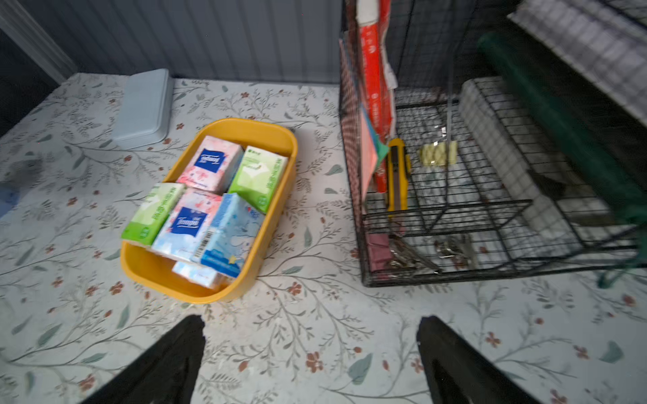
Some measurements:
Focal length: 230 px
Query: Say how far the tool tip is from the green packet at (142, 229). Measure in m. No need to be exact.
Result: 0.25 m
Query: What forward distance along the gripper's axis separates the fingertips from the pink-white packet at (210, 171) in m? No need to be exact.
Result: 0.21 m
Query: How far left or right should I steer the arm to line up with the pink-white packet at (210, 171) in m? No need to be exact.
Result: left by 0.13 m
